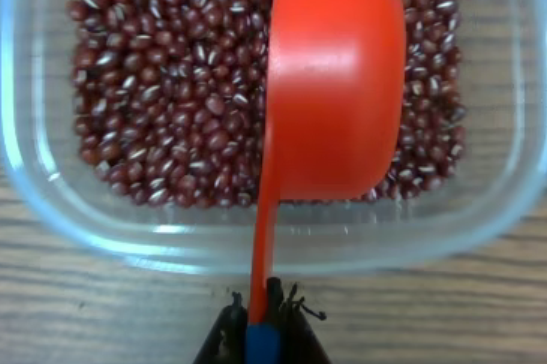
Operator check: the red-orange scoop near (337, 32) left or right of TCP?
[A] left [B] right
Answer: [B]
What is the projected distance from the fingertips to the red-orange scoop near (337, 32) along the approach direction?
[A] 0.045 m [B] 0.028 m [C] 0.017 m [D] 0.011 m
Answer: [B]
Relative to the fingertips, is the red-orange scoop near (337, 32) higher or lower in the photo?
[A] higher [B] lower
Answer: [A]
